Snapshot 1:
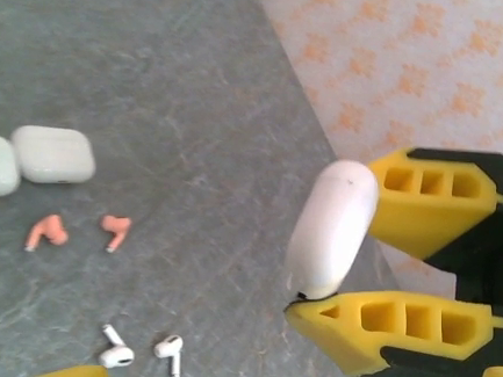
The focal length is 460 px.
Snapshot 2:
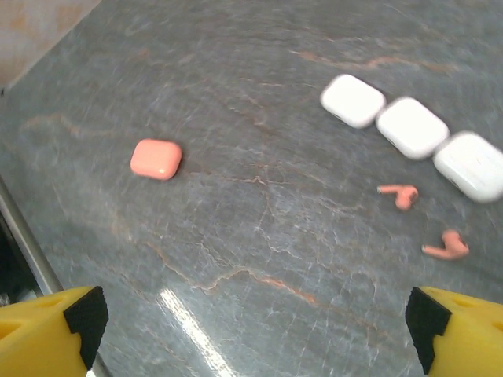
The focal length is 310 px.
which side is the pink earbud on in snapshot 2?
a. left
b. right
b.

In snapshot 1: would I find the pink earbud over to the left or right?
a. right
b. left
b.

